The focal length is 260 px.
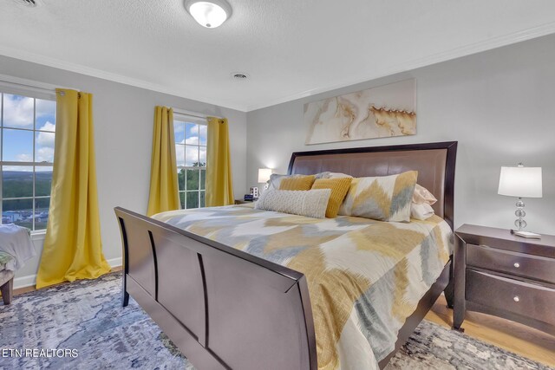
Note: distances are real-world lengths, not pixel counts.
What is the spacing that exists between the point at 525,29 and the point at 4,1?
3858 millimetres

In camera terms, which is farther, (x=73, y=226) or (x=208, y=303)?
(x=73, y=226)

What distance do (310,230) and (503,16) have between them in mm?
2122

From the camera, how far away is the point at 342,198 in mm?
2244

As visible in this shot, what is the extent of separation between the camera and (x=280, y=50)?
246cm

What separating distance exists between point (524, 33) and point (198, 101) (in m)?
3.65

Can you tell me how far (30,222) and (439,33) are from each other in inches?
171

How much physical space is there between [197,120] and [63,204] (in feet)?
6.46

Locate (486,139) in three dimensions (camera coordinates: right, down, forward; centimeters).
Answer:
(184, -40, 228)

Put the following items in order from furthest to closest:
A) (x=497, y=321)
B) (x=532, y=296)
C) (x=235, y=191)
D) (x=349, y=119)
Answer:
(x=235, y=191), (x=349, y=119), (x=497, y=321), (x=532, y=296)

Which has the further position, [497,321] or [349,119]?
[349,119]

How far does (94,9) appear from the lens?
6.12 ft

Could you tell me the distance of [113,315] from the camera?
80.1 inches

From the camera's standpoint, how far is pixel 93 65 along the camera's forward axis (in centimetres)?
278

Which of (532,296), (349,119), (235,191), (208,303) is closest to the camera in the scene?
(208,303)

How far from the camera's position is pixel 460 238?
1.95 meters

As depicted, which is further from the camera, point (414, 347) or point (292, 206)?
point (292, 206)

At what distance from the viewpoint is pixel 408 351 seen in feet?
5.45

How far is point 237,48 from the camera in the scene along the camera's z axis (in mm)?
2410

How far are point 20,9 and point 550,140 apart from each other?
13.4ft

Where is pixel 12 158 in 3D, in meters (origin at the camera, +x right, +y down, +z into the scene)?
(-2.71, -0.28, 2.66)

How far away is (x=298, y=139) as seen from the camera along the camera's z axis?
147 inches

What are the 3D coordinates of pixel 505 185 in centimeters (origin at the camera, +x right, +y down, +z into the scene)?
(168, 1, 192)
